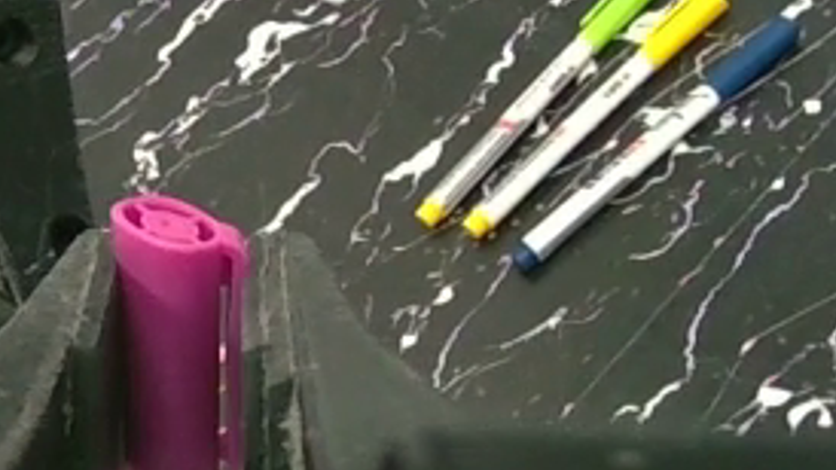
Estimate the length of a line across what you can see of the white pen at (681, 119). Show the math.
Real size: about 14.2 cm
Edge pixels: (513, 262), (795, 23)
Size in the image = sqrt((795 - 513)^2 + (262 - 23)^2) = 370 px
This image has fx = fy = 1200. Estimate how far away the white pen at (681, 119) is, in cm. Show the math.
Distance = focal length * real size / size in the image = 1200 * 14.2 / 370 = 46.1 cm
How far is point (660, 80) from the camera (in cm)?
47.9
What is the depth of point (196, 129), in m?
0.584
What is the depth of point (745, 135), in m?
0.446
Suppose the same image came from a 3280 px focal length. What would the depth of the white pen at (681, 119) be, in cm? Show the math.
Distance = focal length * real size / size in the image = 3280 * 14.2 / 370 = 125.9 cm
